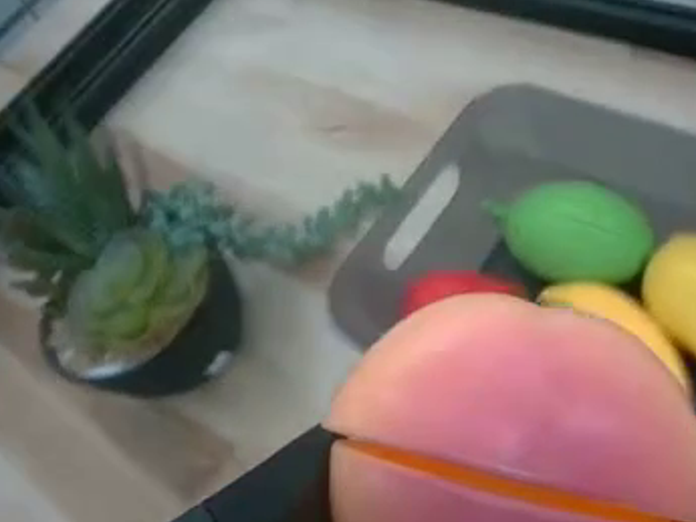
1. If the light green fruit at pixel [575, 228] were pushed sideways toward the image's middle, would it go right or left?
left
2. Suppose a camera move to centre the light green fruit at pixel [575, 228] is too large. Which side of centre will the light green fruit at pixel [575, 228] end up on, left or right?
left
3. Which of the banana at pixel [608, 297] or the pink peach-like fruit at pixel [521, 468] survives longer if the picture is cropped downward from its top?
the pink peach-like fruit
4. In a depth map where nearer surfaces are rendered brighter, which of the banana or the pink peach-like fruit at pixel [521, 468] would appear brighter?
the pink peach-like fruit
